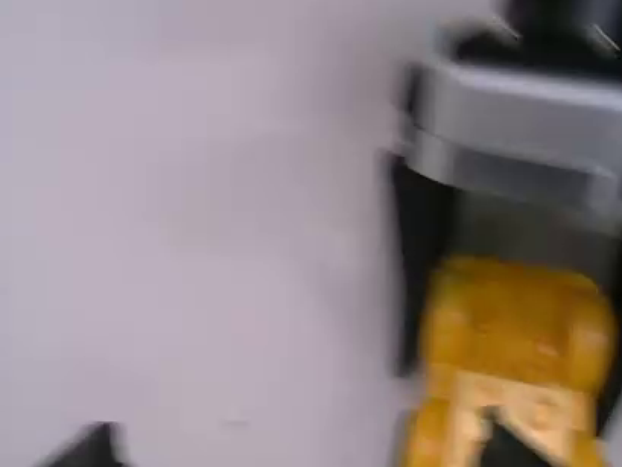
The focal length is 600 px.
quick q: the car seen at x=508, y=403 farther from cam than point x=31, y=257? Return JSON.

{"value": false}

